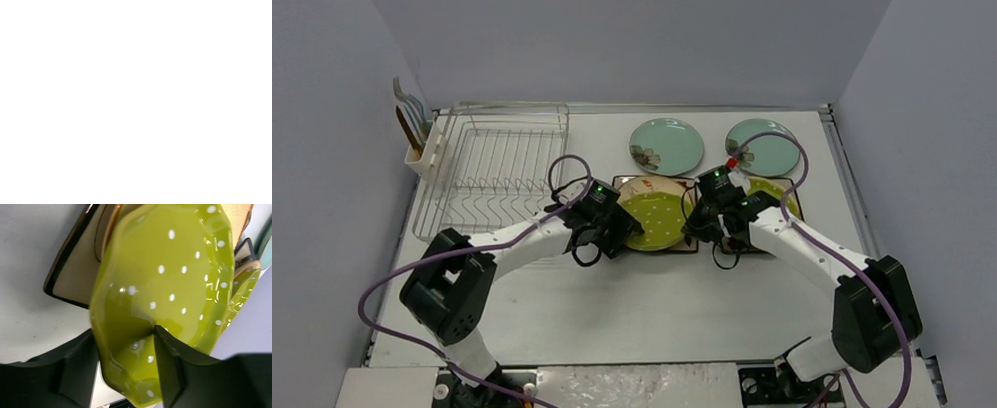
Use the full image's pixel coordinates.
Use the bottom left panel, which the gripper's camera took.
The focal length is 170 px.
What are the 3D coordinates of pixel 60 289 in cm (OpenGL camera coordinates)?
(-5.6, 1.5, -12.4)

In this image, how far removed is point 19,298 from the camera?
0.130 metres

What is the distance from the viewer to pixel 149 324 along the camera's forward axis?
14.7 centimetres

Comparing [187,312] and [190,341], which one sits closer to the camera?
[187,312]

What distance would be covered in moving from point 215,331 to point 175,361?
0.480 ft

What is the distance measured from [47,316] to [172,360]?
0.411ft

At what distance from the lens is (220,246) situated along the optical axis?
0.548 feet

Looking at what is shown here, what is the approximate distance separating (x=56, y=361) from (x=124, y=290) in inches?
2.72

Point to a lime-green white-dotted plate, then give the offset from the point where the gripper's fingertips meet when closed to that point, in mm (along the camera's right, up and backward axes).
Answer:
[170,276], offset (37, 45, 3)

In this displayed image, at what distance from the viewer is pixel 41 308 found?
0.146 m

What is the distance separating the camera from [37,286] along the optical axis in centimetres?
13.3

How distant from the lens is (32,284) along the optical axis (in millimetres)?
130

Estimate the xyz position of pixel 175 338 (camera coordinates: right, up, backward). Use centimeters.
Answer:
(2.6, -1.9, -10.6)

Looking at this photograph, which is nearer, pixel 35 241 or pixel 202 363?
pixel 202 363

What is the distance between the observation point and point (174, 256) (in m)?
0.142

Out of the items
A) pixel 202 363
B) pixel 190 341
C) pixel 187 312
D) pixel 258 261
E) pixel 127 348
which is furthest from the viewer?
pixel 258 261

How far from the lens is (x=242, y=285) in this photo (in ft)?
0.919

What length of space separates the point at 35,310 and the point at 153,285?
10.5cm
